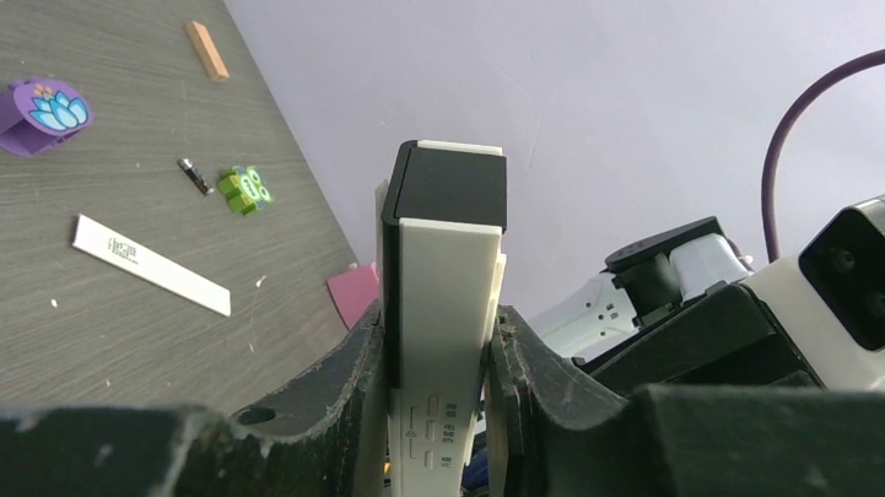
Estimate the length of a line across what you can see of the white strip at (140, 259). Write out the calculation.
Actual size ≈ 14.8 cm
Opposite edges: (76, 230), (230, 301)
Size in pixels = √((230 − 76)² + (301 − 230)²) = 170 px
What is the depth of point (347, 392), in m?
0.08
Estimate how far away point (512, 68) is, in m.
0.82
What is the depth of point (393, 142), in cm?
85.4
